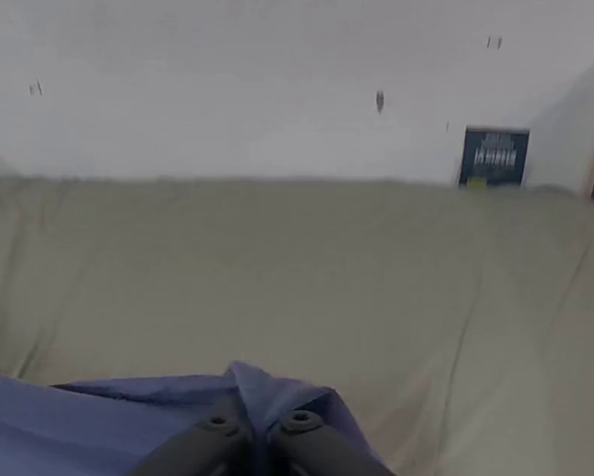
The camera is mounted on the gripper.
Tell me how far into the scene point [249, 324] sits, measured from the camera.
Around 26.8 inches.

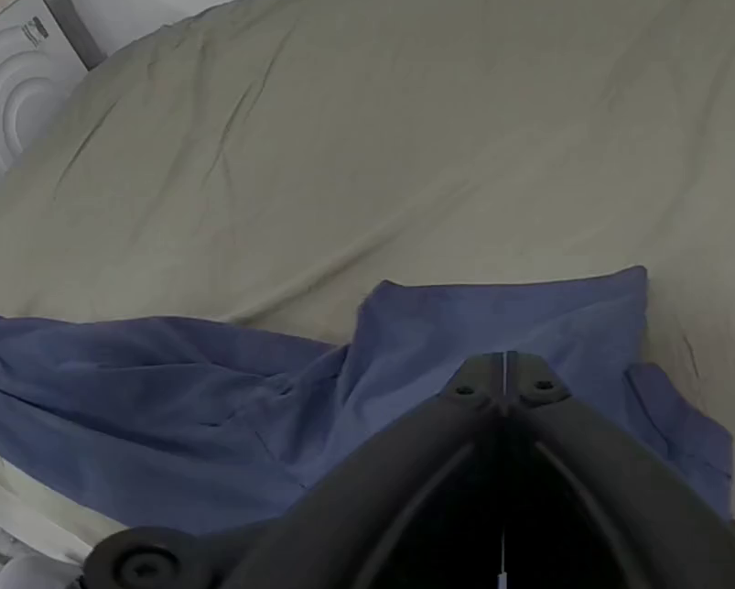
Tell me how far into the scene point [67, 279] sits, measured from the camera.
Around 23.6 inches.

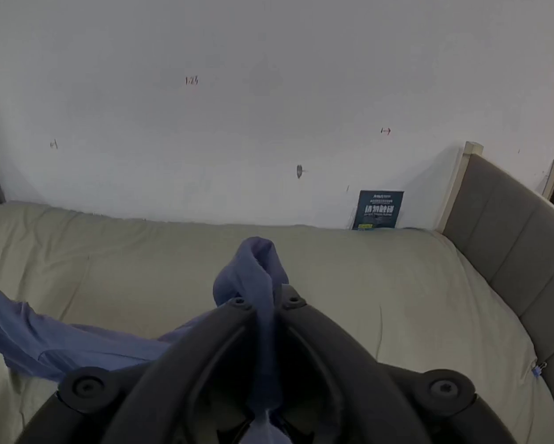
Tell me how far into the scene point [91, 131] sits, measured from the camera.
Around 27.2 inches.

